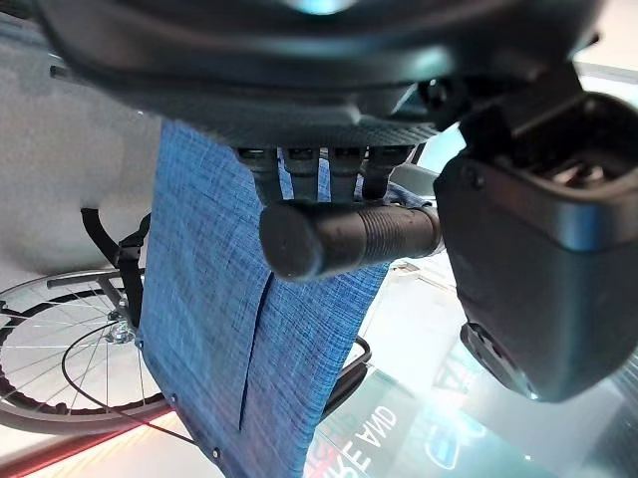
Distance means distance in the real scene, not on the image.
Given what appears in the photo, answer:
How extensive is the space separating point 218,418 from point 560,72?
433mm

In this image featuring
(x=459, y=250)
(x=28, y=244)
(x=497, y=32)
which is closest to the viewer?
(x=497, y=32)

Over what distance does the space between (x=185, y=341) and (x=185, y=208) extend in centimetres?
16.8

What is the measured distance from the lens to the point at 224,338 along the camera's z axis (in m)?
0.324

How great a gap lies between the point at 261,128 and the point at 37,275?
0.836 m

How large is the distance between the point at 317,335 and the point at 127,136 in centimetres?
68.5

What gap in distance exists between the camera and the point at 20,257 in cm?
59.3

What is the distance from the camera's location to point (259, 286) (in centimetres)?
28.4

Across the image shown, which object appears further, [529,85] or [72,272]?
[72,272]

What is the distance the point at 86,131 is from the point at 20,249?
10.62 inches

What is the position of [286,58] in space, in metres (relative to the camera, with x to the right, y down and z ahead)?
(-0.007, -0.028, 0.046)

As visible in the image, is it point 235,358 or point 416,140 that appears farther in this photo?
point 235,358

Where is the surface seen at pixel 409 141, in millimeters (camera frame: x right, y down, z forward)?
(20, -27, 80)

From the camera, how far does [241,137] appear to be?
71mm

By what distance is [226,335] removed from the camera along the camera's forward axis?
0.321 meters

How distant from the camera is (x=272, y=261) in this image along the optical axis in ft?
0.325

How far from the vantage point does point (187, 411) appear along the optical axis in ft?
1.340

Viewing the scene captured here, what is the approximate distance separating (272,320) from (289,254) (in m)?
0.205

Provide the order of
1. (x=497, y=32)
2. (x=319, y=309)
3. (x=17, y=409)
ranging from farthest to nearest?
1. (x=17, y=409)
2. (x=319, y=309)
3. (x=497, y=32)

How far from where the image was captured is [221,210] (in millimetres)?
307

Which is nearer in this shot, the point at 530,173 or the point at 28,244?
the point at 530,173

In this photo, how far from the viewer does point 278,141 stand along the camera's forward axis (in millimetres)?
76

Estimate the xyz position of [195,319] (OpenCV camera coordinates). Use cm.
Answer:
(-16.4, 8.8, 35.4)
